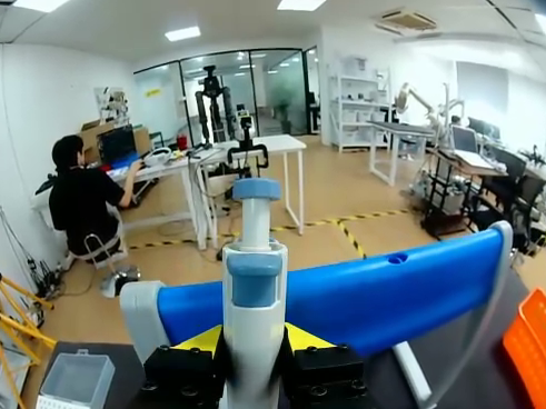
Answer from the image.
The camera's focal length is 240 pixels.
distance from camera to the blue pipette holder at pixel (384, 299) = 113 mm
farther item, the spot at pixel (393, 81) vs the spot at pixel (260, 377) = The spot at pixel (393, 81)
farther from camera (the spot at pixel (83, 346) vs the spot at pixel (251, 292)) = The spot at pixel (83, 346)
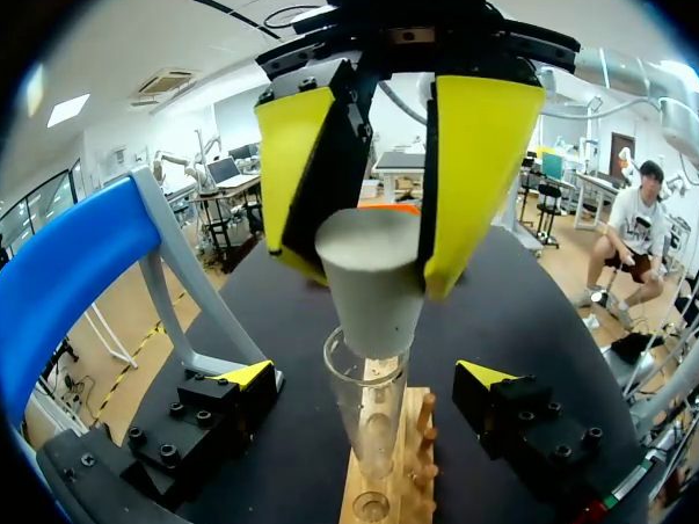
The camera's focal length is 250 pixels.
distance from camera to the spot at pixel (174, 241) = 170 mm
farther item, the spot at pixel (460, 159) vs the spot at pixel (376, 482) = The spot at pixel (376, 482)
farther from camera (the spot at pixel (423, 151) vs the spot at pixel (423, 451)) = The spot at pixel (423, 151)
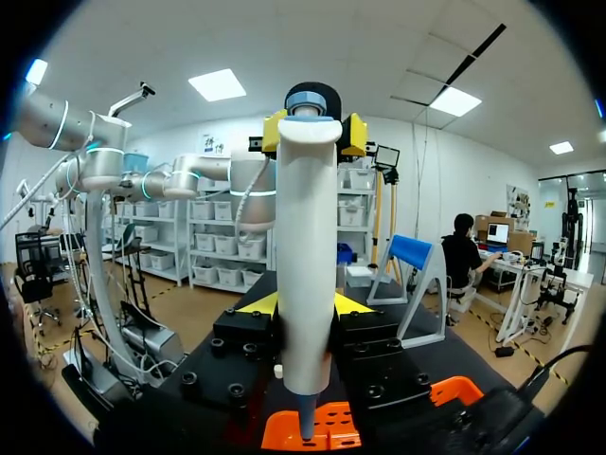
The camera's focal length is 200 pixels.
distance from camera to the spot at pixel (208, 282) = 2293 mm
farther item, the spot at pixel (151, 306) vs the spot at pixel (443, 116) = The spot at pixel (443, 116)
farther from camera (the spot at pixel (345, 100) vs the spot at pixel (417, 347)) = The spot at pixel (345, 100)
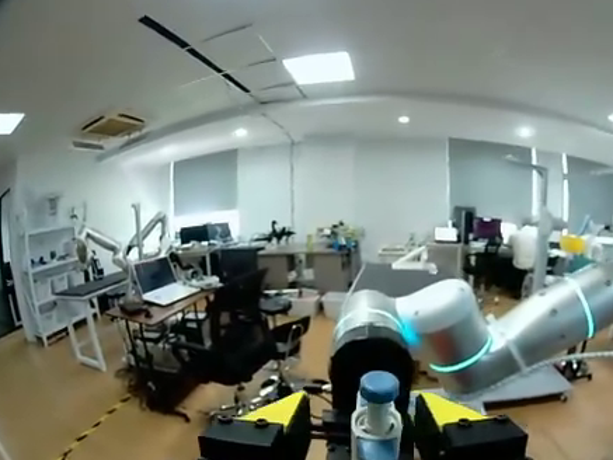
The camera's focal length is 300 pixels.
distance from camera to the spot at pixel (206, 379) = 1362 mm
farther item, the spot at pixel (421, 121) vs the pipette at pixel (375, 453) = The spot at pixel (421, 121)
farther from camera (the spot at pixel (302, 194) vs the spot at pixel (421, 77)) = The spot at pixel (302, 194)
